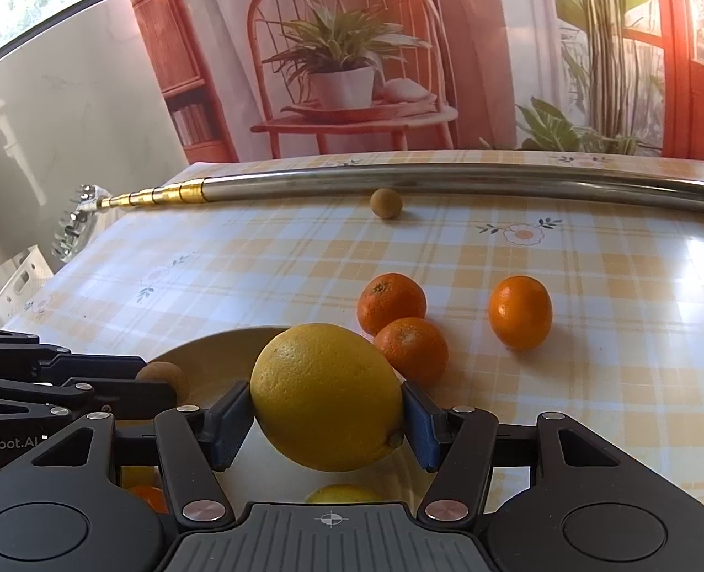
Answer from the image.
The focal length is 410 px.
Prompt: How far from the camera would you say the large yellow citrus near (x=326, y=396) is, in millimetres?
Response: It's about 121 mm away.

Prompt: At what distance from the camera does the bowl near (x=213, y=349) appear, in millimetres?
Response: Its depth is about 225 mm.

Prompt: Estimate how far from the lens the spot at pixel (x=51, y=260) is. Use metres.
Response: About 1.157 m.

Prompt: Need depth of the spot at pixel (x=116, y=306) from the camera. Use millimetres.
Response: Close to 332 mm.

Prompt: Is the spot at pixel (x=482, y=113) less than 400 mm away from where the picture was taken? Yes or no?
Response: No.

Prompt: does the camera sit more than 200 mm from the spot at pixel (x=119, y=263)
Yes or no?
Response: Yes.

